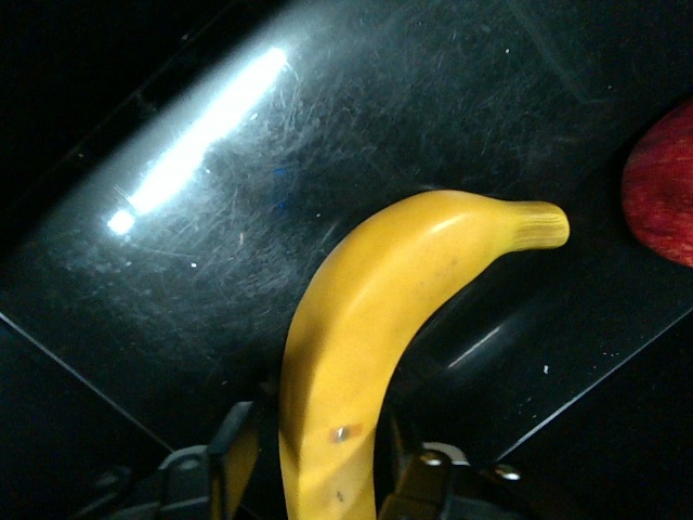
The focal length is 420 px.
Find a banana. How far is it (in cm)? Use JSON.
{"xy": [419, 249], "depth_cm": 13.3}
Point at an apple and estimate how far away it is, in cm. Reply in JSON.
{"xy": [657, 173], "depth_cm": 14.8}
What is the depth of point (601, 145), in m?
0.168
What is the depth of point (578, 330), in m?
0.190
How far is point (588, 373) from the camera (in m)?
0.197
